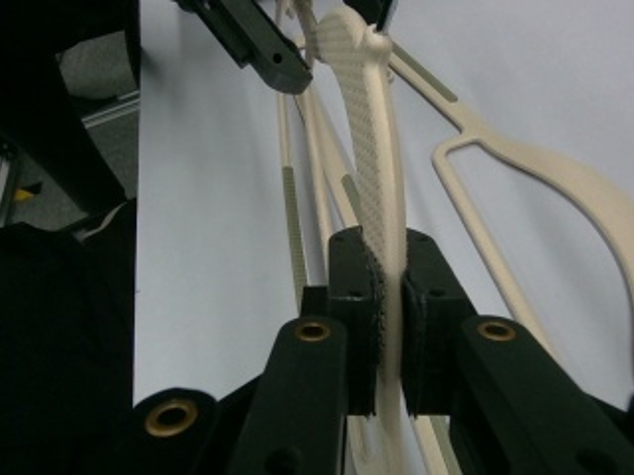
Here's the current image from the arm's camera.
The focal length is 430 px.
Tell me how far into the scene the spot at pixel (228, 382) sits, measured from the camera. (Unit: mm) 193mm
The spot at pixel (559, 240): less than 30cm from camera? yes
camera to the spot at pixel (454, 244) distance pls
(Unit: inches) 7.8in
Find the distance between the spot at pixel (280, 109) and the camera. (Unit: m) 0.270m
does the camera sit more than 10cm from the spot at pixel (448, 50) yes
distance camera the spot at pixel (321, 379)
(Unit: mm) 60mm
